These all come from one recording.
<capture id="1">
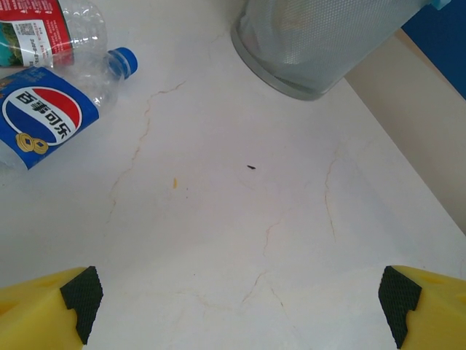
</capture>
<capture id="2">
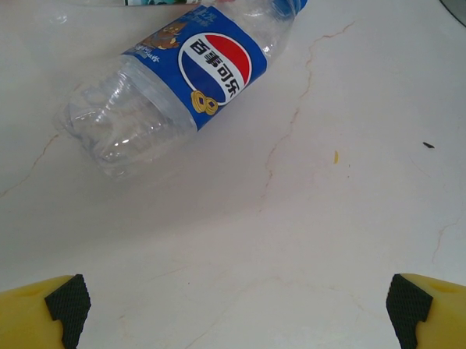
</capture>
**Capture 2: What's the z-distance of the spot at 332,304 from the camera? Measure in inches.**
8.9

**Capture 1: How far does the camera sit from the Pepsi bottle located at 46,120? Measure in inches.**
8.7

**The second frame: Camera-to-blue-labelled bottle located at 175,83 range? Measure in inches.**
7.6

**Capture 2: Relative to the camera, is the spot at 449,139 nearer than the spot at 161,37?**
No.

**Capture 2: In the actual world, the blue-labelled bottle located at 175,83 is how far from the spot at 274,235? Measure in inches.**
5.0

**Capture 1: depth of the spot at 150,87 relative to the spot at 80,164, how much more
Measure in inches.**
3.4

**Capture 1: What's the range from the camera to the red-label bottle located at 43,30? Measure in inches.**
10.4

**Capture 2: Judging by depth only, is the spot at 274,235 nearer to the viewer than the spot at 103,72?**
No.

